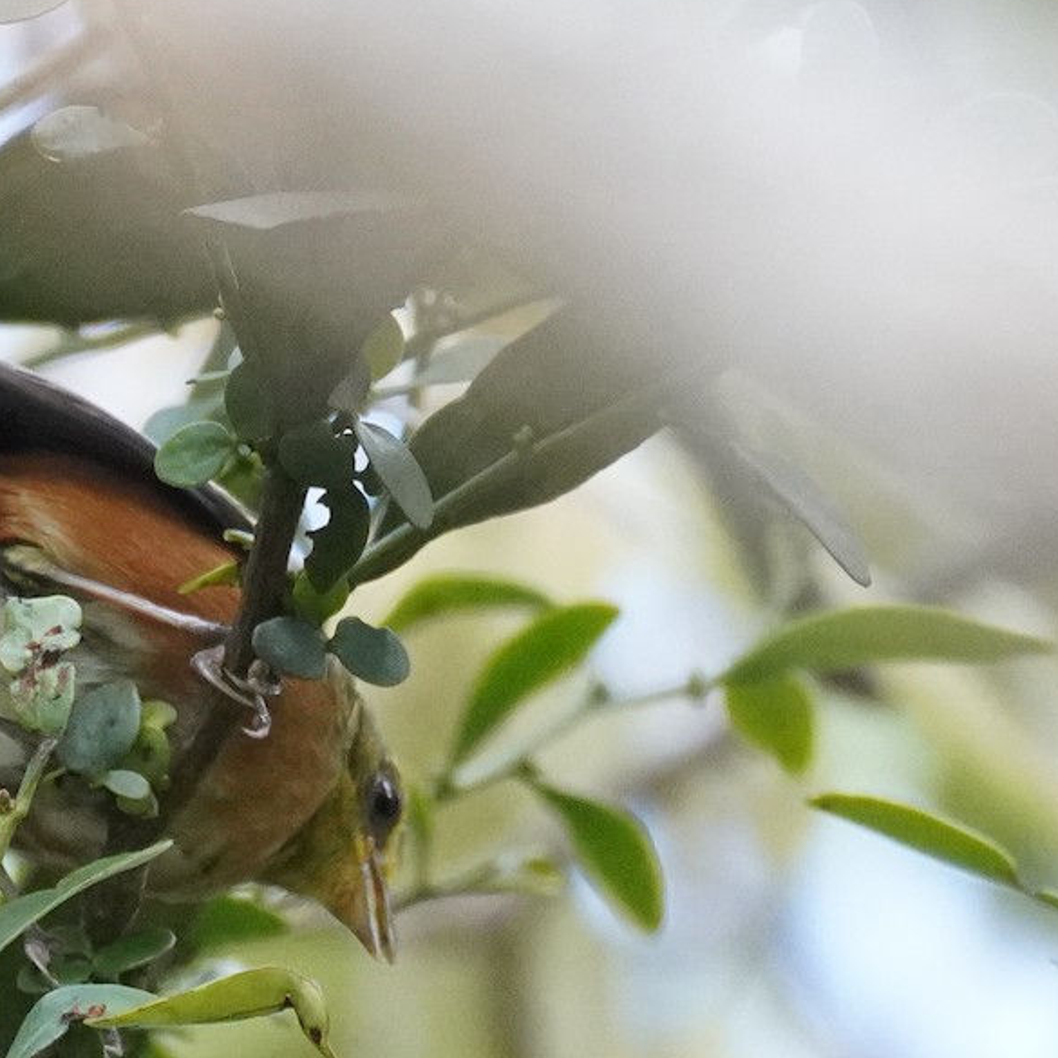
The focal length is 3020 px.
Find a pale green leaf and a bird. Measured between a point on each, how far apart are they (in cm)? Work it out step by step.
Pale green leaf: pixel (879, 639), depth ≈ 38.5 cm
Bird: pixel (0, 530), depth ≈ 45.8 cm
Offset in the image plane ≈ 11.6 cm
Depth offset = 45.8 - 38.5 = 7.3 cm
Distance = sqrt(offset in the image plane^2 + depth offset^2) = sqrt(11.6^2 + 7.3^2) = 13.7 cm
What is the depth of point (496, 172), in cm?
27.7
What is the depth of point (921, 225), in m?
0.286
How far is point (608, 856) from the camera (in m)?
0.418
